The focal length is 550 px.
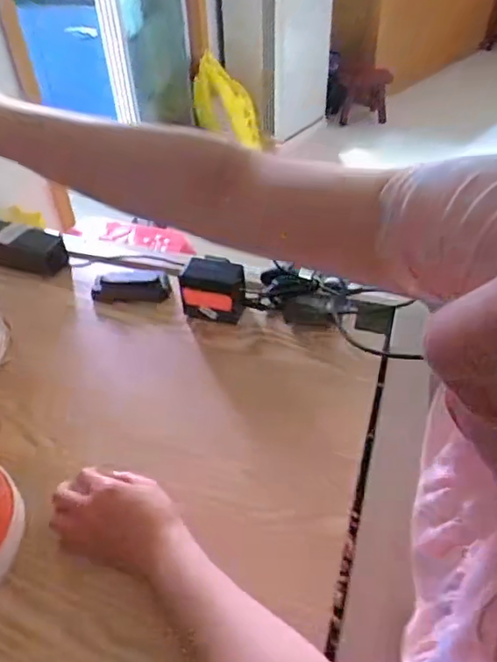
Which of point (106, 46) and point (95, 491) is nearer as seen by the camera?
point (95, 491)

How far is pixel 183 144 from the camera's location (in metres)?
0.431

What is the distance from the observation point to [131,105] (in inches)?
89.51

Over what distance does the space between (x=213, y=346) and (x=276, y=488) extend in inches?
8.81

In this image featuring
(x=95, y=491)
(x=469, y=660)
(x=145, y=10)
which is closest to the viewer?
(x=469, y=660)

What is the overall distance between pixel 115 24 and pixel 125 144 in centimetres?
183.0

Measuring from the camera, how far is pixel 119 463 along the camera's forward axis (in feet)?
1.892

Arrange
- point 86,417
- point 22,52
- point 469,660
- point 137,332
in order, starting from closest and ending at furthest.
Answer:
point 469,660 < point 86,417 < point 137,332 < point 22,52

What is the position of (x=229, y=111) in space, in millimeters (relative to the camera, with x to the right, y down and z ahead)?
(-82, -936, 2352)

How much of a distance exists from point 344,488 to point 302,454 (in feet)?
0.189

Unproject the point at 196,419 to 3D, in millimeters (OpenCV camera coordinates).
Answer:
(-60, 103, 637)

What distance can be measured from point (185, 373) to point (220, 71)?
1.832 meters

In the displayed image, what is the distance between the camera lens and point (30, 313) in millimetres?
754

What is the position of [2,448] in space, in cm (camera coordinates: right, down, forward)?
(-26.4, 12.7, 58.9)

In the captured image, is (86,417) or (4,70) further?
(4,70)

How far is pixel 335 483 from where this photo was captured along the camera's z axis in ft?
1.837

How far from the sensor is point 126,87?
219.4 cm

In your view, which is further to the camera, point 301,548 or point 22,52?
point 22,52

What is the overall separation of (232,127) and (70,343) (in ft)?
6.550

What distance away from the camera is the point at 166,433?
0.620 metres

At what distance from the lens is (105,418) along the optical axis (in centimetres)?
63.0

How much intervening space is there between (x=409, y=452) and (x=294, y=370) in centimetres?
17.3

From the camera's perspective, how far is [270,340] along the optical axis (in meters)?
0.712
